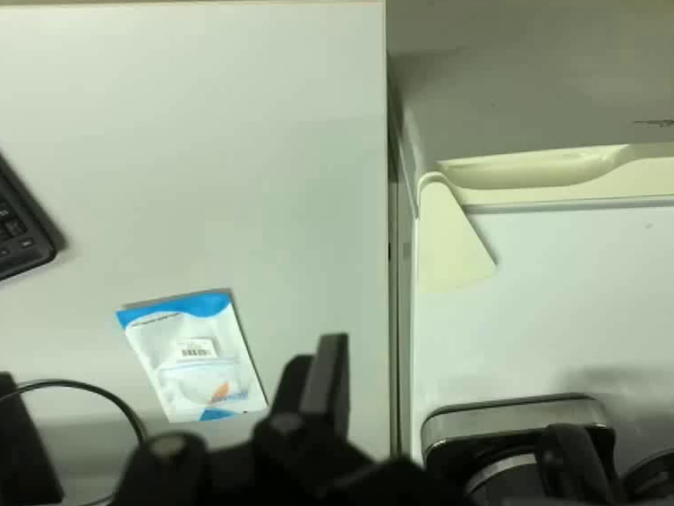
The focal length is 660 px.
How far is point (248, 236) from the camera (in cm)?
75.5
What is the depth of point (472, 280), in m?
0.624
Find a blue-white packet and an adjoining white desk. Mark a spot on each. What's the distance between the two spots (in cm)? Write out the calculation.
Blue-white packet: at (200, 362), depth ≈ 85.7 cm
Adjoining white desk: at (191, 143), depth ≈ 68.6 cm
Gap in the image plane ≈ 25.2 cm
Depth gap = 85.7 - 68.6 = 17.1 cm
Straight-line distance = sqrt(gap in the image plane^2 + depth gap^2) = sqrt(25.2^2 + 17.1^2) = 30.5 cm
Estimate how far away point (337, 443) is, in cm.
11.1
